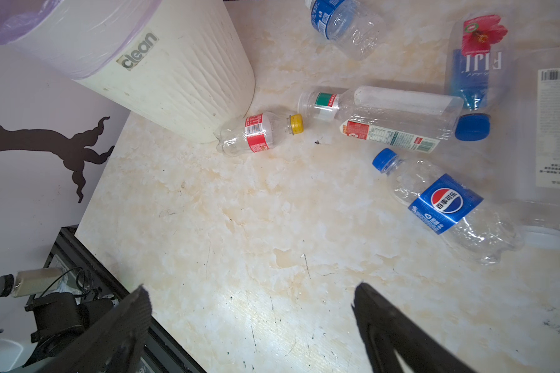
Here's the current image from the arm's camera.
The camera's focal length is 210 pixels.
If I add a logo on one half, which half makes it overlap the Pepsi bottle @ column 473, row 225, right or left?
=> Right
Imagine looking back at the camera from the far side of the scene. Would the Pepsi bottle @ column 473, row 225 be on your right or left compared to the white red-labelled bottle @ column 254, row 134?
=> Left
Scanning the photo from top to bottom, which of the white red-labelled bottle @ column 254, row 134 or the Pepsi bottle @ column 473, row 225 would you reach last?
=> The Pepsi bottle
